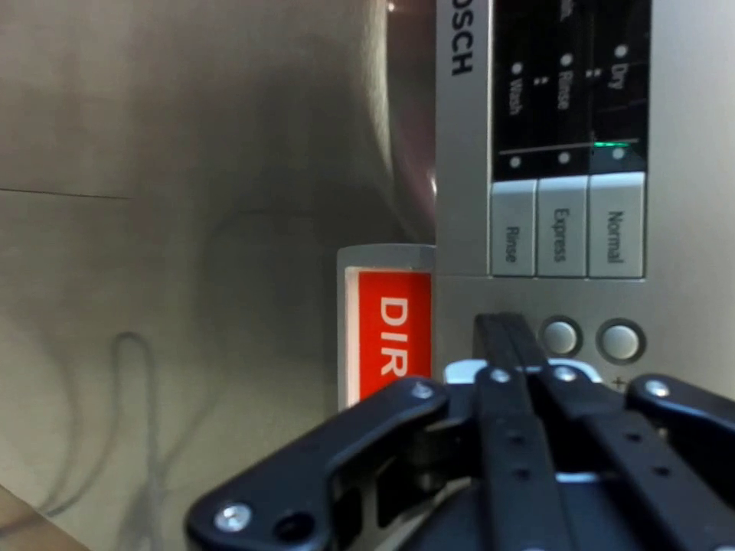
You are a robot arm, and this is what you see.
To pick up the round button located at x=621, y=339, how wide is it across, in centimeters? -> Something like 1.2 centimeters.
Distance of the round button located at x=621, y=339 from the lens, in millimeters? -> It's roughly 165 millimeters from the lens.
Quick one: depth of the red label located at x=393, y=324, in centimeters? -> The red label located at x=393, y=324 sits about 22.5 centimeters away.
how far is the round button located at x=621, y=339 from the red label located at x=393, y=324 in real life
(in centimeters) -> About 9.1 centimeters.
